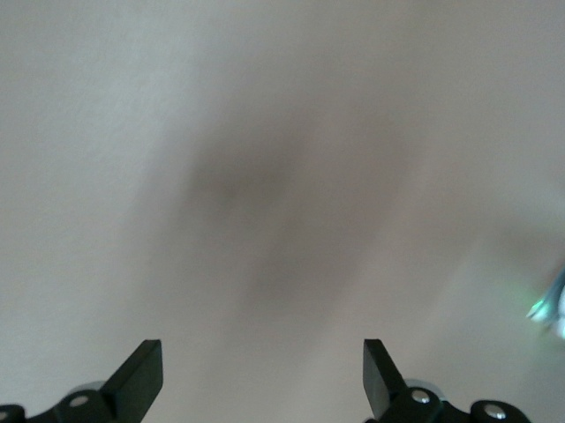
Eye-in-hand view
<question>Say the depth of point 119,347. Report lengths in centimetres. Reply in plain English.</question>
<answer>Point 119,347 lies at roughly 36.9cm from the camera.</answer>
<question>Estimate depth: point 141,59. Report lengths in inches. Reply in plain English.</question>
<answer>Looking through the camera, point 141,59 is about 11.6in away.</answer>
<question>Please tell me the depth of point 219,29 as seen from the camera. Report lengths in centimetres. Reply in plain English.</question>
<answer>Seen from the camera, point 219,29 lies at a depth of 30.5cm.</answer>
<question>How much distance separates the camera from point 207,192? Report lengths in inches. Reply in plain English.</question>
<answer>Looking through the camera, point 207,192 is about 13.6in away.</answer>
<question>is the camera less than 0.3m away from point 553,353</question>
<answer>No.</answer>
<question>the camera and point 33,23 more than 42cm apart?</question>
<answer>No.</answer>
